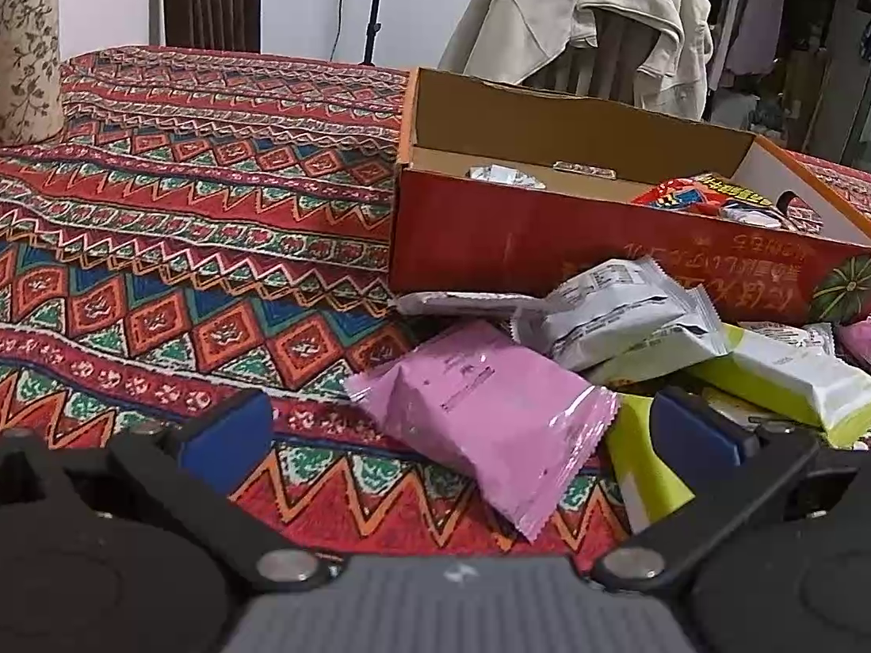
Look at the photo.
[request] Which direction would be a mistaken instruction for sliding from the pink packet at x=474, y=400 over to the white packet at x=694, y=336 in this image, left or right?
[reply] left
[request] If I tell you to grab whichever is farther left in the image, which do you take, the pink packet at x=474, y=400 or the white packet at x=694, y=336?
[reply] the pink packet
